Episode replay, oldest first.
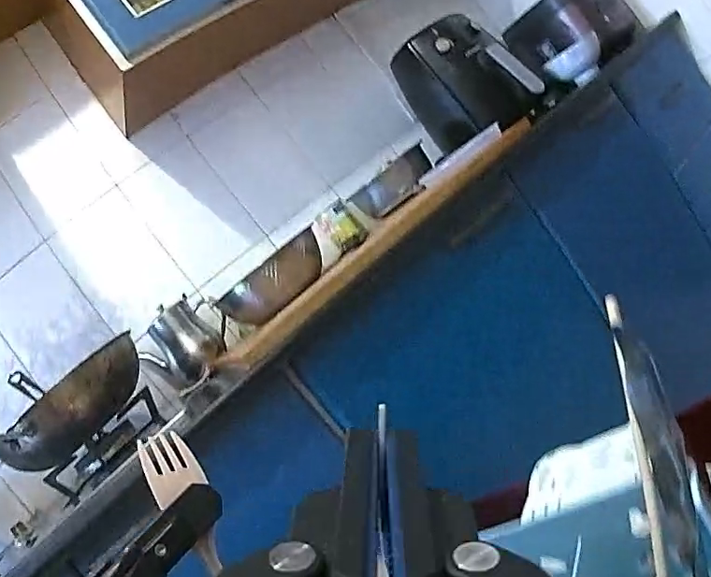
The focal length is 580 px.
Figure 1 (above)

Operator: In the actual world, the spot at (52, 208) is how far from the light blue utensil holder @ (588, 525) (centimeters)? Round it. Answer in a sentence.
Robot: Measured point to point, the spot at (52, 208) and the light blue utensil holder @ (588, 525) are 122 centimeters apart.
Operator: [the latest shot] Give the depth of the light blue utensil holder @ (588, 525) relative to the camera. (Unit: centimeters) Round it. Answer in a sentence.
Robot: The light blue utensil holder @ (588, 525) has a depth from the camera of 23 centimeters.
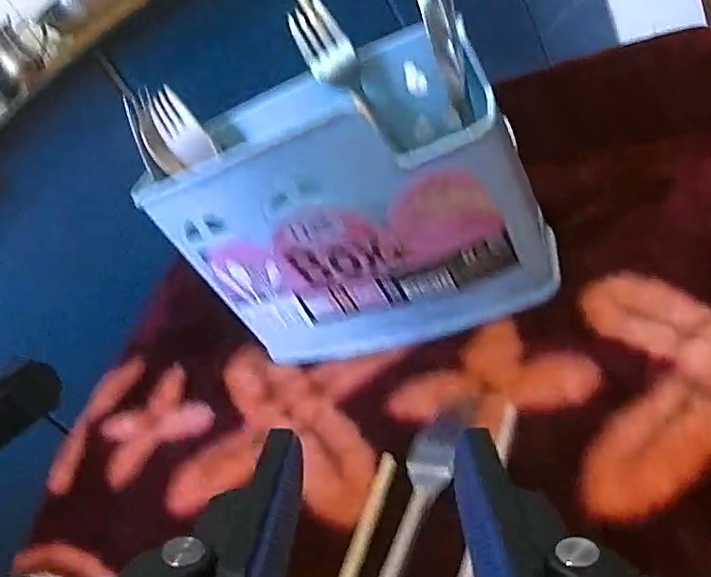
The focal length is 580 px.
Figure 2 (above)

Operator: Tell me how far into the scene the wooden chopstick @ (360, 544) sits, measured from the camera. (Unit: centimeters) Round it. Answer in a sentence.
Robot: The picture puts the wooden chopstick @ (360, 544) at a depth of 23 centimeters.
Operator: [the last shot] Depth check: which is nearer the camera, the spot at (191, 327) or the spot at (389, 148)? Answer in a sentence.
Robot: In the comparison between the spot at (191, 327) and the spot at (389, 148), the closer to the camera is the spot at (389, 148).
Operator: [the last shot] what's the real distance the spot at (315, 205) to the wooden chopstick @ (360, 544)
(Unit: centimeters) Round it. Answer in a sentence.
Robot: The 3D distance between the spot at (315, 205) and the wooden chopstick @ (360, 544) comes to 16 centimeters.
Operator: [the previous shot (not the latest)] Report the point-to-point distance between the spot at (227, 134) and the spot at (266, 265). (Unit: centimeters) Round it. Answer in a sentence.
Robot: The distance separating the spot at (227, 134) and the spot at (266, 265) is roughly 55 centimeters.
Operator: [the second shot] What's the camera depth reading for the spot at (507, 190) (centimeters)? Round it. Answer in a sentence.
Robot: Measured from the camera, the spot at (507, 190) is 26 centimeters away.
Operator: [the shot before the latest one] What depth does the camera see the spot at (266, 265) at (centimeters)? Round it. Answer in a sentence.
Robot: The estimated depth of the spot at (266, 265) from the camera is 88 centimeters.
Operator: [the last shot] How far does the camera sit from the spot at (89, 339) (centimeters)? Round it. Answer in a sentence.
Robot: The distance between the lens and the spot at (89, 339) is 73 centimeters.
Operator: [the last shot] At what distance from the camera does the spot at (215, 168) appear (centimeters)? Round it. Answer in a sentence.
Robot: The camera is separated from the spot at (215, 168) by 27 centimeters.
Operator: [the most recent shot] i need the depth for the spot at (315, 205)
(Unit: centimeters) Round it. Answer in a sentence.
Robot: The estimated depth of the spot at (315, 205) from the camera is 27 centimeters.
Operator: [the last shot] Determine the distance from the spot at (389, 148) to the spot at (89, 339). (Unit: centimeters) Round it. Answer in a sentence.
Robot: The 3D distance between the spot at (389, 148) and the spot at (89, 339) comes to 63 centimeters.
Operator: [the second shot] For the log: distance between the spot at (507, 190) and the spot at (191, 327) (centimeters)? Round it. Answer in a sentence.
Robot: As the crow flies, the spot at (507, 190) to the spot at (191, 327) is 29 centimeters.
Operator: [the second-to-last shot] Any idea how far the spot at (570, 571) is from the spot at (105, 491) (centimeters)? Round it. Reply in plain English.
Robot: Straight-line distance, the spot at (570, 571) to the spot at (105, 491): 57 centimeters.
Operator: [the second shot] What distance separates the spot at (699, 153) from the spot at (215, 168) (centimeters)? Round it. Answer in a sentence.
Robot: In the real scene, the spot at (699, 153) and the spot at (215, 168) are separated by 29 centimeters, point to point.
